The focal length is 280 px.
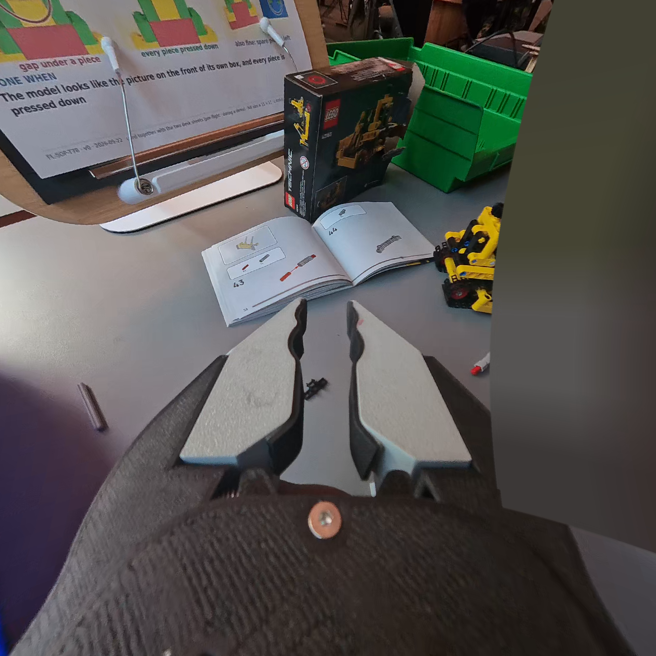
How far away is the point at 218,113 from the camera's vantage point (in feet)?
0.811

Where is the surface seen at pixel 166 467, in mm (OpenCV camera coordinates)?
(-36, 31, 62)

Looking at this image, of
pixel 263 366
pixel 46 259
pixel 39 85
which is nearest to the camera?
pixel 263 366

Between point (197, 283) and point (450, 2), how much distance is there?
4.772 metres

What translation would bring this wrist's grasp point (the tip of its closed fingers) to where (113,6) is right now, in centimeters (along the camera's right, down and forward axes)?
(-14.6, -20.5, 3.6)

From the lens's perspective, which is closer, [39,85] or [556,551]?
[556,551]

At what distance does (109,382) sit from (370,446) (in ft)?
0.678

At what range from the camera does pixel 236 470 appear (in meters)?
0.063

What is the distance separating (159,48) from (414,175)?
1.060 feet

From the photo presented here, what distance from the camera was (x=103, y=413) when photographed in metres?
0.182

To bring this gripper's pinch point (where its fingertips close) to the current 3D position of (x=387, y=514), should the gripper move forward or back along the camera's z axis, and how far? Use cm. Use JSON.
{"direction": "back", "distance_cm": 10.2}

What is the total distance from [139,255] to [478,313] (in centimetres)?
33.1

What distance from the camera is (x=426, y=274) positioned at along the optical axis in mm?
286

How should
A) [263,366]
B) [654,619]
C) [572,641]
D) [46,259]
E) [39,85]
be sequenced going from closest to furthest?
[572,641], [263,366], [654,619], [39,85], [46,259]

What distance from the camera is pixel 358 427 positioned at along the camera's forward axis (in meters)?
0.071

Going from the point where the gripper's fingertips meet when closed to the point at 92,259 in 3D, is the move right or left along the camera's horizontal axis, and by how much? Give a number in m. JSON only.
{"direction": "left", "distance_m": 0.223}

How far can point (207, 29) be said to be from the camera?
0.229m

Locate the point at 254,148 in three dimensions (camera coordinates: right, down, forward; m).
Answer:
(-0.069, -0.168, 0.258)

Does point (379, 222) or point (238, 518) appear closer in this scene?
point (238, 518)

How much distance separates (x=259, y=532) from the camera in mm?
48

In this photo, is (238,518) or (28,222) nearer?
(238,518)

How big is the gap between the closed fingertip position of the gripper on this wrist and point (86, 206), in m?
0.198

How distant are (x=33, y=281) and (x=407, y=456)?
1.092 feet

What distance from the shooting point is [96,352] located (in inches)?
8.13

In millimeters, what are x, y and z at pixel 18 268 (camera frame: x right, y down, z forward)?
(-277, -54, 247)

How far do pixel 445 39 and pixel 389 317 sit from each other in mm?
4699

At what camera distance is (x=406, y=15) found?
7.814 ft
